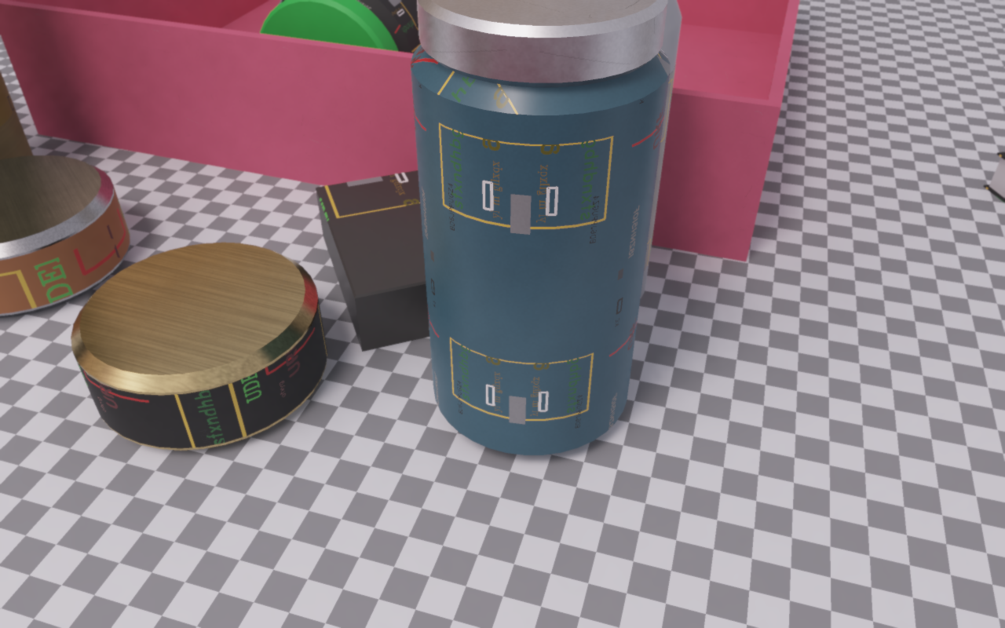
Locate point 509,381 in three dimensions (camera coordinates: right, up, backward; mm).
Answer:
(2, -21, -256)

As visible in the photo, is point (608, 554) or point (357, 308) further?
point (357, 308)

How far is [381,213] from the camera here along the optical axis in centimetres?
35.5

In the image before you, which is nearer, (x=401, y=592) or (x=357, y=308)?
(x=401, y=592)

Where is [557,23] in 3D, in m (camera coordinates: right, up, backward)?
(0.013, 0.068, -0.193)

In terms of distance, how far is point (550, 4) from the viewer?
204 millimetres

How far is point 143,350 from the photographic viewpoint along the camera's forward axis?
0.898 feet

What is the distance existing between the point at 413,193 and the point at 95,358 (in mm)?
152

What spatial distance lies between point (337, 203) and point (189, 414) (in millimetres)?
126

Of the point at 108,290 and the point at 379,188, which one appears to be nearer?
the point at 108,290

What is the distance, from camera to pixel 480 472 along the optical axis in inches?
10.96

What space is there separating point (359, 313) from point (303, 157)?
143 millimetres

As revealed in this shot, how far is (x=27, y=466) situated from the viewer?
0.280 meters

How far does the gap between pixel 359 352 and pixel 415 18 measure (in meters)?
0.200

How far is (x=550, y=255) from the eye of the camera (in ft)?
0.741

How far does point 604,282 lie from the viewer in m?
0.239

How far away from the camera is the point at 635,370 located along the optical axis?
12.51 inches
